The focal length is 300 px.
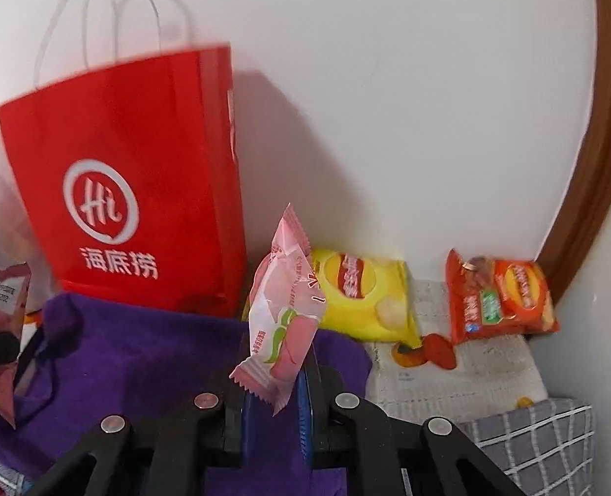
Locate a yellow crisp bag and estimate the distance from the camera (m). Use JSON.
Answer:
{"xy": [361, 294], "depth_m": 0.315}

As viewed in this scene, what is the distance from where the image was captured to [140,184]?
20.4 cm

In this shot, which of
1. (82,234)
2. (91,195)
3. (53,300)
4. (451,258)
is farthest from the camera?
(451,258)

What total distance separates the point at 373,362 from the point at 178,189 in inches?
9.62

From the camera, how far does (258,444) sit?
20.5 cm

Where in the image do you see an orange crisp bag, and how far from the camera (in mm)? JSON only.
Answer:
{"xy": [502, 302], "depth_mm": 320}

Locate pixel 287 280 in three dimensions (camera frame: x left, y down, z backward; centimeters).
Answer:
(0.6, 1.1, -10.2)

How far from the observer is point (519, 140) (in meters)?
0.291

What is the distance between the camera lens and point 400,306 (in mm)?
315

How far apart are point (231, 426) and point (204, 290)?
211mm

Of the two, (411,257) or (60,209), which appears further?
(411,257)

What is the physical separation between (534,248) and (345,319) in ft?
1.142

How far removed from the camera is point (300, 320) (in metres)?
0.098

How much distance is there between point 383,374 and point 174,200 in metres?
0.249

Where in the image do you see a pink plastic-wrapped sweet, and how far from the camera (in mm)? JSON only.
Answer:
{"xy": [283, 319], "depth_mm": 96}

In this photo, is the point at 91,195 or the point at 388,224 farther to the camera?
the point at 388,224

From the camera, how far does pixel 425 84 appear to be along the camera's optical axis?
0.265 meters

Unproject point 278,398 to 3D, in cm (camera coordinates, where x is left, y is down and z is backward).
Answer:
(0.8, 4.8, -8.9)

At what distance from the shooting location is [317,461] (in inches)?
2.44

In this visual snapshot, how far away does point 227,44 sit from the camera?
240mm
